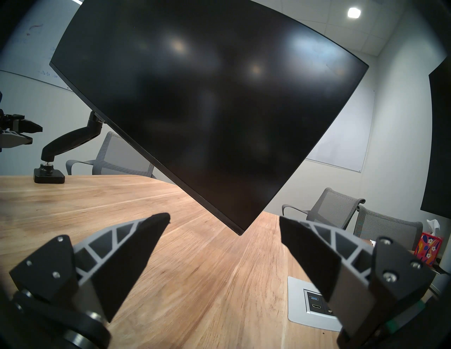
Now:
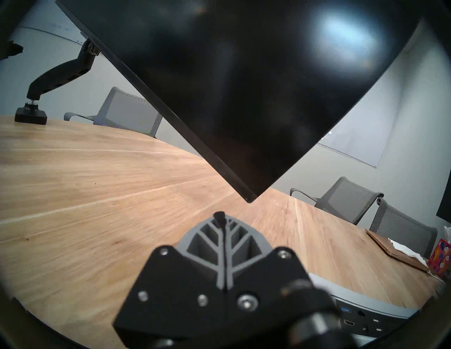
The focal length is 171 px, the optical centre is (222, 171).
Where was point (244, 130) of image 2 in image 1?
[231, 192]
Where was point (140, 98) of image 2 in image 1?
hidden
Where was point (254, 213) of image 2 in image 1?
[247, 237]
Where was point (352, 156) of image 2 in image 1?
[336, 165]
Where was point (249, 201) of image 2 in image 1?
[240, 234]
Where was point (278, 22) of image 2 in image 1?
[243, 125]
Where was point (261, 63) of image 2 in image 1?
[236, 153]
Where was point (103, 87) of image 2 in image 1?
hidden
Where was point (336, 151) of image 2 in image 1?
[320, 162]
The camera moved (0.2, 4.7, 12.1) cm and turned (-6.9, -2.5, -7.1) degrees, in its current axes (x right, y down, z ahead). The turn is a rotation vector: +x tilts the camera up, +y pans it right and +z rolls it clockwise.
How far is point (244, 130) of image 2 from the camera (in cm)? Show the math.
Same point in image 1: (231, 192)
Lens distortion: small
With the camera's turn undone = (231, 192) rotated by (6.9, 2.5, 7.1) degrees = (237, 173)
Shift in y = 173 - 130 = 43 px
Pixels from centre = 173 - 171 = 2 px
Depth = (focal length × move down - pixels from centre × move ahead) / shift = (171 × 4.7 - 2 × 12.1) / 43 = (803.7 - 24.2) / 43 = 779.5 / 43 = 18.1 cm
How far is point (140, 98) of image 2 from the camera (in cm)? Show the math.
Same point in image 1: hidden, so can't triangulate
Depth ≈ 118.9 cm
